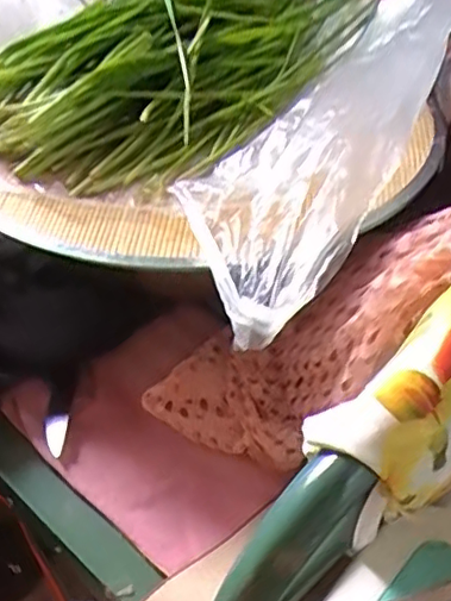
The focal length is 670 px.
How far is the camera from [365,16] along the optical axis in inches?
21.61

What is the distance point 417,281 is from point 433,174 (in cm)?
12.4

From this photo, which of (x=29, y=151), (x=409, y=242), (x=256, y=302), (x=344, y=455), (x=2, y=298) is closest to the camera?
(x=344, y=455)

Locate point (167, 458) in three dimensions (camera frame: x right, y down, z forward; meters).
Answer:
(-0.041, 0.112, 0.465)

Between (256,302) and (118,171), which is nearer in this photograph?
(256,302)

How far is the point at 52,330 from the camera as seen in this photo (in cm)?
51.7

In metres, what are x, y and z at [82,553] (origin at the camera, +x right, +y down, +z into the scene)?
(-0.094, 0.167, 0.420)

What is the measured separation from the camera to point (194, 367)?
0.490m

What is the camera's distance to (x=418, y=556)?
1.257 feet

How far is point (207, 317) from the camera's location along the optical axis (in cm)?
51.5

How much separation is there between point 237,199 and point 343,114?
0.073 m

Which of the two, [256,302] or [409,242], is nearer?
[256,302]

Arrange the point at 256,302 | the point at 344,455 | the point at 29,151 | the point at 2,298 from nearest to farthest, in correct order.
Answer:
the point at 344,455, the point at 256,302, the point at 29,151, the point at 2,298

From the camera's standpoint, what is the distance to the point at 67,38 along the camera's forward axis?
0.500 m

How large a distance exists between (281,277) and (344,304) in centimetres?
6.7

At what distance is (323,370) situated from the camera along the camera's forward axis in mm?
419

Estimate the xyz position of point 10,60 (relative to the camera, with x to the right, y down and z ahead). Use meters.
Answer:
(-0.149, -0.163, 0.482)

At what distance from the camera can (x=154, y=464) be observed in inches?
18.27

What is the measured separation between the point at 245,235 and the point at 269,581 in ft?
0.659

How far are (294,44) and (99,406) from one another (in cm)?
30.8

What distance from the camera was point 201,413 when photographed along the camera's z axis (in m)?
0.467

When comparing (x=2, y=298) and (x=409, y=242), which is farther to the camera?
(x=2, y=298)

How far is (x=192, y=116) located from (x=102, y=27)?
0.098m
